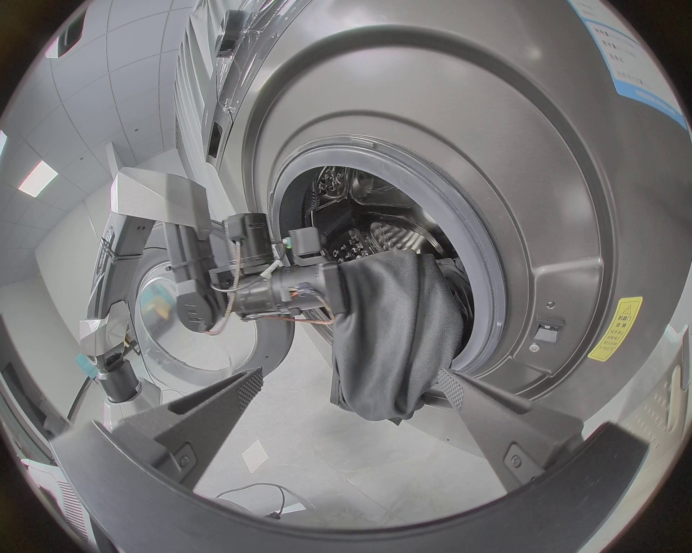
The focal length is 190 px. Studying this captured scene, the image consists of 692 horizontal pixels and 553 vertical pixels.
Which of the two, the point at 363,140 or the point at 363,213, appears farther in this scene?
the point at 363,213

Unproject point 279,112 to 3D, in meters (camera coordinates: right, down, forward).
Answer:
(-0.063, -0.154, 0.136)

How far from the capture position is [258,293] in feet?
0.661

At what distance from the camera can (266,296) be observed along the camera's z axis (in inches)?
7.96

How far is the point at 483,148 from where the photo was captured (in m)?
0.068

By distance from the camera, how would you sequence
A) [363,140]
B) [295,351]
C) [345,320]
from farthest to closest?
1. [295,351]
2. [345,320]
3. [363,140]

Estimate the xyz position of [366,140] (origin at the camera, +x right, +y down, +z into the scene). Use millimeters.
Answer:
(14, -91, 109)

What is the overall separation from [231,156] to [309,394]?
74.8 centimetres

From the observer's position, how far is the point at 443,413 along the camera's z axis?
0.248 m

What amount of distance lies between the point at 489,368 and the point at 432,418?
24.6cm

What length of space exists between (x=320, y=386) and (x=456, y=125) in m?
0.776

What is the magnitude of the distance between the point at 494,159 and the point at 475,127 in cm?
1.8

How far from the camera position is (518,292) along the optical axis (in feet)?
0.310

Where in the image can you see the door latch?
(547,332)

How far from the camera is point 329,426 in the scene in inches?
19.51

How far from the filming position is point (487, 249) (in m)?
0.095

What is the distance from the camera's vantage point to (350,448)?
417mm

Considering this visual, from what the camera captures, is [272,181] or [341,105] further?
[272,181]

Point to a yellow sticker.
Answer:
(615, 328)
